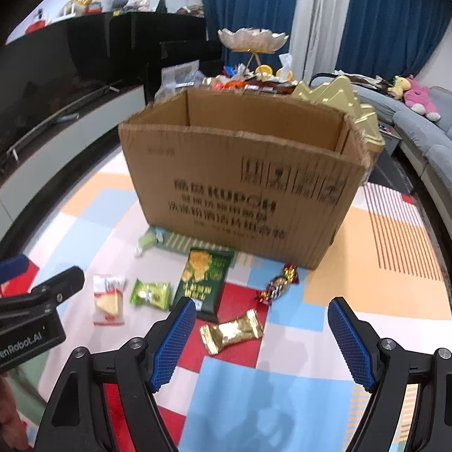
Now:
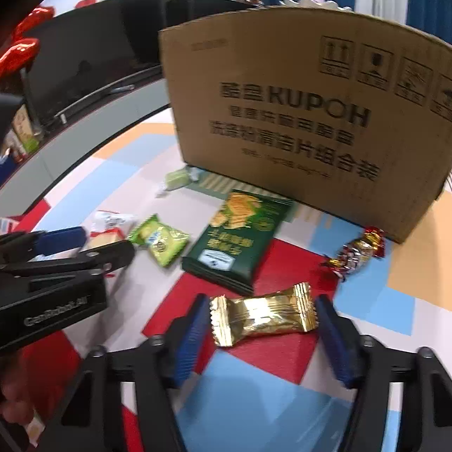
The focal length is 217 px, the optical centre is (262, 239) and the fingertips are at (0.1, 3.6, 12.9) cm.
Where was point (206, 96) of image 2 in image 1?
[162, 186]
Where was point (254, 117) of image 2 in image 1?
[200, 203]
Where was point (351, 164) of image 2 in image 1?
[267, 231]
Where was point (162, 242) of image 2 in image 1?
[156, 294]
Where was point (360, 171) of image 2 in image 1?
[274, 235]
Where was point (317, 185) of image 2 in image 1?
[248, 242]
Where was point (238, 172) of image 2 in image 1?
[191, 232]
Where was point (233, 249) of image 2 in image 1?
[200, 295]
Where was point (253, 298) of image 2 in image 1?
[221, 324]
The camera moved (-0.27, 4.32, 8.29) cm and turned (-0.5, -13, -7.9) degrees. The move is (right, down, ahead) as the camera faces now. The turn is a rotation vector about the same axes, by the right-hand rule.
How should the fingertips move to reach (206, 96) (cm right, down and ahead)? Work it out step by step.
Match in image 1: (162, 186)
Lens distortion: too large to triangulate
Depth by eye ~ 13.9 cm
Right of the camera ~ -4.3 cm
Down from the camera ~ -11.2 cm
Offset = (right, down, depth) - fingertips = (-4.3, -11.2, 13.9) - (0.1, 3.6, 12.9) = (-4.4, -14.8, 1.0) cm
Between the fingers? no
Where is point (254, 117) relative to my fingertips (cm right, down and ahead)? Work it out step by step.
Match in image 1: (200, 203)
Lens distortion: too large to triangulate
Depth by eye ~ 13.7 cm
Right of the camera ~ -0.5 cm
Down from the camera ~ -8.7 cm
Offset = (right, down, depth) - fingertips = (-0.5, -8.7, 13.7) - (0.1, 3.6, 12.9) = (-0.6, -12.3, 0.8) cm
Between the fingers? no
